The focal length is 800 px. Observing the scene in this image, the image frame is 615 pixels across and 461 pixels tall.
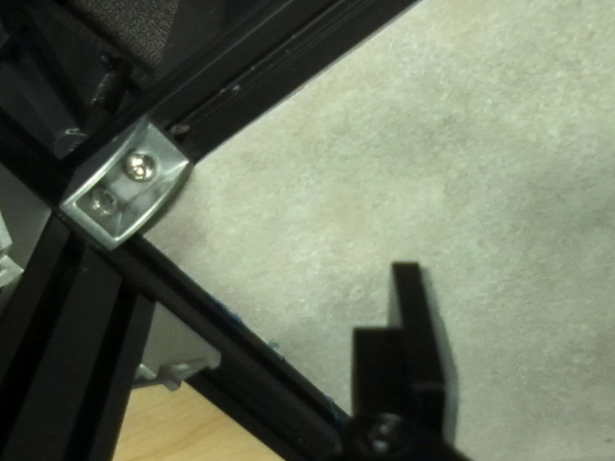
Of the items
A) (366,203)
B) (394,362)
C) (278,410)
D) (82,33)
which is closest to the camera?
(394,362)

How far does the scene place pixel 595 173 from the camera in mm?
235

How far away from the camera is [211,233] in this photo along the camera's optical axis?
0.811 feet

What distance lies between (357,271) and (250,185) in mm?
46

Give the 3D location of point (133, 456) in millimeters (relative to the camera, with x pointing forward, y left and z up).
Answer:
(311, 68, -89)

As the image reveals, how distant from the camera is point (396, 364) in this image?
0.417 ft

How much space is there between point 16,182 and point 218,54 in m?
0.06

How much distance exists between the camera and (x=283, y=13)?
0.692ft

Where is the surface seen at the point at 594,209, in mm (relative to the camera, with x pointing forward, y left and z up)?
(242, -87, 6)

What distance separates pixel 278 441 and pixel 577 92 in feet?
0.48

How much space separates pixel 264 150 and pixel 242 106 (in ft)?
0.05

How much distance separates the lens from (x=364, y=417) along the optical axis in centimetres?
10.9

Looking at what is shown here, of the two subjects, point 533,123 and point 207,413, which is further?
point 207,413

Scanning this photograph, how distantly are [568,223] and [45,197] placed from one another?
0.502ft

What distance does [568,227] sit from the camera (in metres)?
0.25

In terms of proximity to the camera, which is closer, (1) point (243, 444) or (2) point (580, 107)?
(2) point (580, 107)

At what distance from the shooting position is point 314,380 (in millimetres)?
283

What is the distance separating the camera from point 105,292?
22.0cm

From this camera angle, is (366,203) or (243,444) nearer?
(366,203)

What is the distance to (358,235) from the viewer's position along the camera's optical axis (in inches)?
9.75

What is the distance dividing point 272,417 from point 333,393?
30 millimetres

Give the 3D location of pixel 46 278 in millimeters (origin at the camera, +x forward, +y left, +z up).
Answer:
(203, 66, -12)

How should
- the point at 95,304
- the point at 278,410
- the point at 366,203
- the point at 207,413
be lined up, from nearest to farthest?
the point at 95,304
the point at 366,203
the point at 278,410
the point at 207,413
